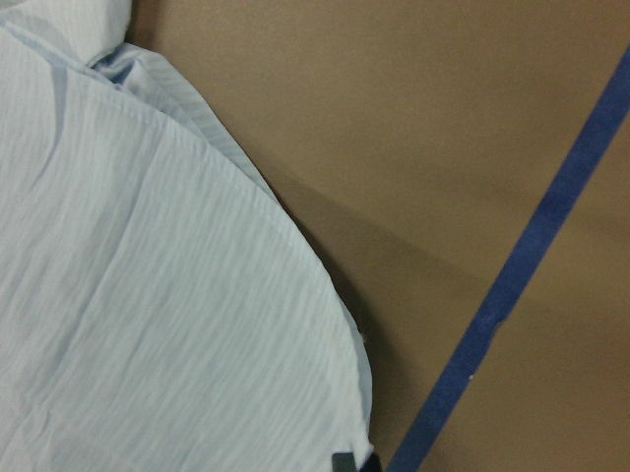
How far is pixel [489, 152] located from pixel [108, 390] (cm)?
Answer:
19.7
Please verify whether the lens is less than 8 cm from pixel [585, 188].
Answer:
no
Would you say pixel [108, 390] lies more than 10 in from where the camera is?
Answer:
no
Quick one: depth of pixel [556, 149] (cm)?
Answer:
15.6
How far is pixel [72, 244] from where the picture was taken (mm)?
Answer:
219
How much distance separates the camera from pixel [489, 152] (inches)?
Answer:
6.4
